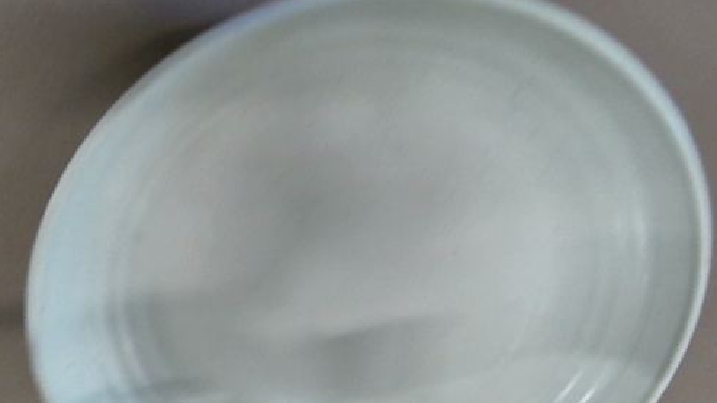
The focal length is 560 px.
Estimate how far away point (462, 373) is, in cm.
20.0
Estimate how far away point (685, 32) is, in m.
0.158
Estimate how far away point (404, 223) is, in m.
0.173
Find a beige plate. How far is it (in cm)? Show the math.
Location: (410, 190)
Opposite edges: (46, 209), (707, 280)
Apparent span = sqrt((707 - 46)^2 + (280 - 209)^2) = 665 px
Physical span ≈ 18.6 cm
Distance = focal length * physical span / apparent span = 560 * 18.6 / 665 = 15.7 cm
